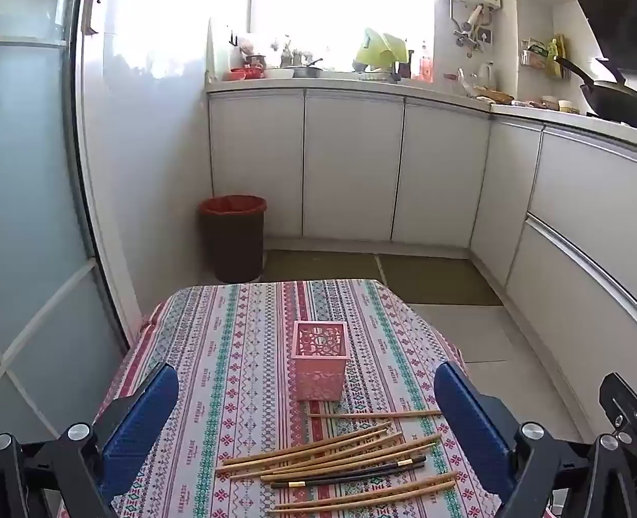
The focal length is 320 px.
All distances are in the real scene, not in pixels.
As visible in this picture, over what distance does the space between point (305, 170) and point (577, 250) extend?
1040 mm

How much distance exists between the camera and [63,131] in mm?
325

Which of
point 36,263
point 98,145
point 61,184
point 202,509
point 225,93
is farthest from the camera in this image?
point 225,93

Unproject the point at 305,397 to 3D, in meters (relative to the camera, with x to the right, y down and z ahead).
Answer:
(-0.019, 0.203, 0.435)

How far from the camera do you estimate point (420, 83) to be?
60.52 inches

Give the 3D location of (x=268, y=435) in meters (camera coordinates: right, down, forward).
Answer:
(-0.067, 0.239, 0.380)

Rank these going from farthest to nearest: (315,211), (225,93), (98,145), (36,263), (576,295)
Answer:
(315,211) → (225,93) → (576,295) → (98,145) → (36,263)

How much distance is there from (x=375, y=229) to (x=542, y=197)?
2.437 ft

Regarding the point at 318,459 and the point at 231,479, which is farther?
the point at 318,459

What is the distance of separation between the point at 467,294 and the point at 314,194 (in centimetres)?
76.1

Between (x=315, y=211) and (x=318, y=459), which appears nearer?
(x=318, y=459)

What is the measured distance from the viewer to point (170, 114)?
83.0 cm

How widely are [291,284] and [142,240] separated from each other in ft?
1.401

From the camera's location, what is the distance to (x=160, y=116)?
0.771 metres

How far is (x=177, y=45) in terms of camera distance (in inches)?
30.26

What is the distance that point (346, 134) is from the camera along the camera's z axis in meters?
1.198

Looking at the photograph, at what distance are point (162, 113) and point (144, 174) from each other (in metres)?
0.211

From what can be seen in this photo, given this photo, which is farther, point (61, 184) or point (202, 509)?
point (61, 184)

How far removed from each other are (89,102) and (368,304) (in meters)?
0.654

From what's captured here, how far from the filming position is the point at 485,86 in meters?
1.356

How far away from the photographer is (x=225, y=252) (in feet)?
3.764

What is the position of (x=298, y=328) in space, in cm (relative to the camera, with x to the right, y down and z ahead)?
(-2.8, 9.9, 44.4)

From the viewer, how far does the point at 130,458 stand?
67 mm
